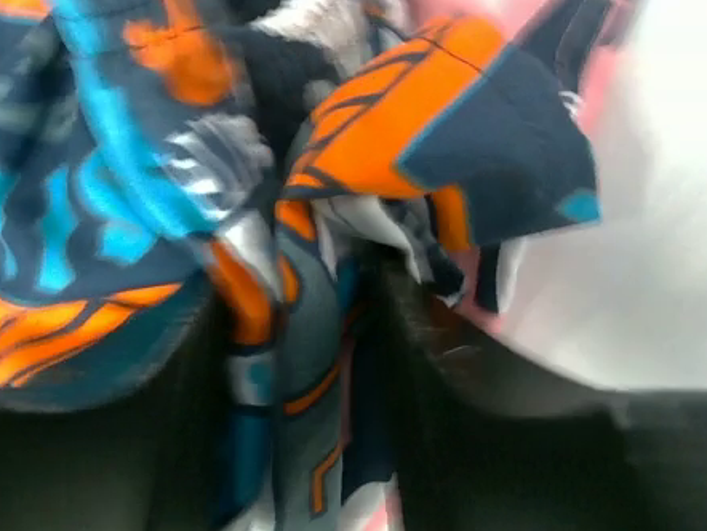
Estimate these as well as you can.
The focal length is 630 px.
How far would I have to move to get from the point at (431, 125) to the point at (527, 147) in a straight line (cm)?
2.0
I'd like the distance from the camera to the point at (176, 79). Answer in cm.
13.0
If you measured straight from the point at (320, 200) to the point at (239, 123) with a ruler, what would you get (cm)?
2.5
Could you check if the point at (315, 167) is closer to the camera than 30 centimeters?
yes
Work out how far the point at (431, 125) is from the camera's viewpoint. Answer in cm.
12.3
